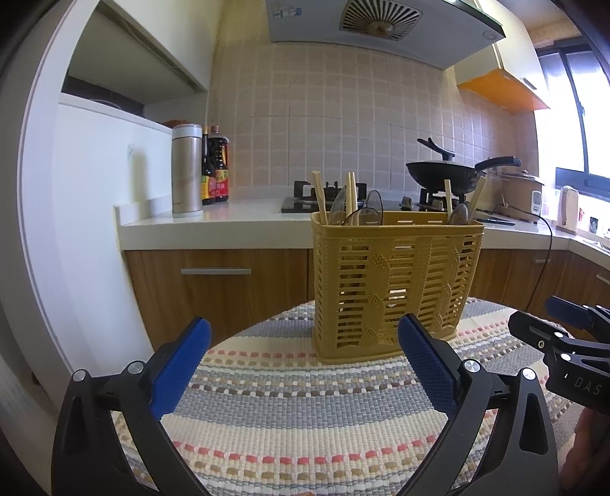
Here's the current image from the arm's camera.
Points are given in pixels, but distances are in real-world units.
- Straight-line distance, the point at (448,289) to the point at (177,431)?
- 11.6 in
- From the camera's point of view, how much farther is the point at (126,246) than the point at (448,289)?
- 6.9 in
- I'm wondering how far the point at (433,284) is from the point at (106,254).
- 21.0 in
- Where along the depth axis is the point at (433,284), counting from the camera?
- 8.1 in
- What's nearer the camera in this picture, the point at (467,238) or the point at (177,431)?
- The point at (177,431)
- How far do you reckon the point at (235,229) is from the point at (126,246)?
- 10.0 in
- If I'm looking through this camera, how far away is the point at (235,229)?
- 15.3 in
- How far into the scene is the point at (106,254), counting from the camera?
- 13.3 in
